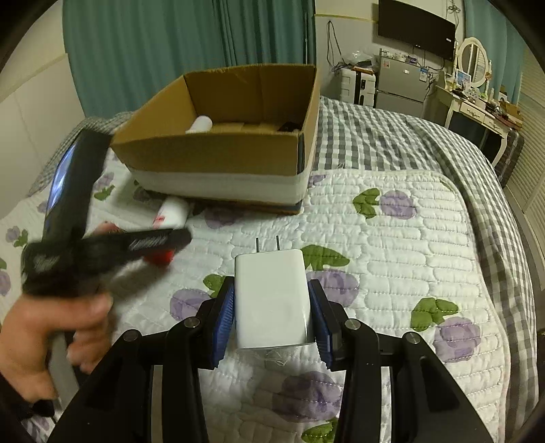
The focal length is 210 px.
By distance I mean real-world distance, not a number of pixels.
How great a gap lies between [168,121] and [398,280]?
357 mm

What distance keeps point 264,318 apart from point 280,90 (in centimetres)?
30.3

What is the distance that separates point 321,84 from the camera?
163.3cm

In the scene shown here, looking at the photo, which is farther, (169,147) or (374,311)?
(169,147)

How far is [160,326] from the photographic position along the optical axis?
15.0 centimetres

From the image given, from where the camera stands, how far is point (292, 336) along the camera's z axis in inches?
3.55

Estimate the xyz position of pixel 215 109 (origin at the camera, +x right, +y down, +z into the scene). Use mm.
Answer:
(-97, -203, 309)

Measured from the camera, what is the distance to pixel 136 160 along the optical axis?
18.0 centimetres

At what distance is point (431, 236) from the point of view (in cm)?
16.4

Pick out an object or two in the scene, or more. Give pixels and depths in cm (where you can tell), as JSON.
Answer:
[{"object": "oval mirror", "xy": [473, 59]}, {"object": "dark television", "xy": [417, 29]}, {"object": "quilt", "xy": [391, 238], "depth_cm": 17.5}, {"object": "white dressing table", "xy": [477, 109]}, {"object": "small grey fridge", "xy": [402, 83], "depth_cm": 106.8}, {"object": "grey checked bedcover", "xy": [374, 136], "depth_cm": 29.2}]

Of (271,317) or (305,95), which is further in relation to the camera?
(305,95)

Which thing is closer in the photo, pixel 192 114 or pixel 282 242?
pixel 282 242

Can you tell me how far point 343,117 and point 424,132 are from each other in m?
0.163

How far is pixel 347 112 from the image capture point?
0.351m

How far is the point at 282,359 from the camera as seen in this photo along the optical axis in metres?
0.130

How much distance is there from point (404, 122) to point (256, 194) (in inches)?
14.64

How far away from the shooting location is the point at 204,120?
0.305 metres

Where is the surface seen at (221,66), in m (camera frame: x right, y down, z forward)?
(-0.517, -1.658, 1.630)
